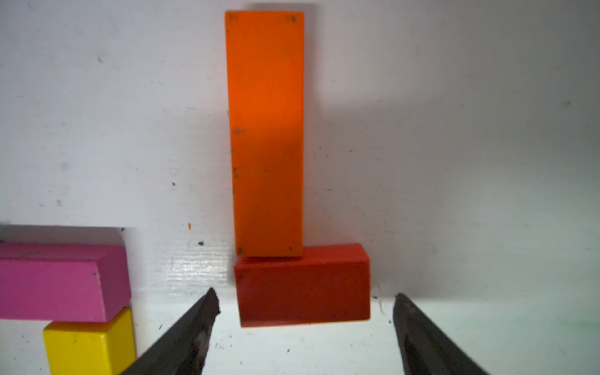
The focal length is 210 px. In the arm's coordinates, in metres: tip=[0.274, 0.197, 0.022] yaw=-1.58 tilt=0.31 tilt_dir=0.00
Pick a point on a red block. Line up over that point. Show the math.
Red block: pixel (302, 286)
Going straight down, the gripper lands at: (300, 306)
Offset right in the image ≈ 0.001 m
Offset up in the image ≈ 0.010 m
Image right, in the arm's axes = (cos(yaw), sin(yaw)) = (cos(-1.58), sin(-1.58)) = (-0.009, -1.000)
Image up, in the arm's axes = (-sin(yaw), cos(yaw)) = (1.000, -0.009)
Move = offset right × image right + offset up × image up = 0.001 × (-0.009, -1.000) + 0.010 × (1.000, -0.009) = (0.010, -0.001) m
Goal = tip + move = (0.274, 0.197) + (0.010, -0.001) = (0.284, 0.196) m
Length of the move = √(0.010² + (-0.001)²) = 0.010 m
Lined up to begin with (within 0.02 m)? 0.010 < 0.02, so yes
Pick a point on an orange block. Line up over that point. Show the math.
Orange block: pixel (266, 129)
Going straight down, the gripper lands at: (300, 306)
Offset right in the image ≈ -0.015 m
Offset up in the image ≈ 0.073 m
Image right, in the arm's axes = (cos(yaw), sin(yaw)) = (cos(-1.58), sin(-1.58)) = (-0.009, -1.000)
Image up, in the arm's axes = (-sin(yaw), cos(yaw)) = (1.000, -0.009)
Move = offset right × image right + offset up × image up = -0.015 × (-0.009, -1.000) + 0.073 × (1.000, -0.009) = (0.073, 0.014) m
Goal = tip + move = (0.274, 0.197) + (0.073, 0.014) = (0.347, 0.211) m
Length of the move = √(0.073² + 0.014²) = 0.074 m
Lined up to begin with (within 0.02 m)? 0.074 ≥ 0.02, so no
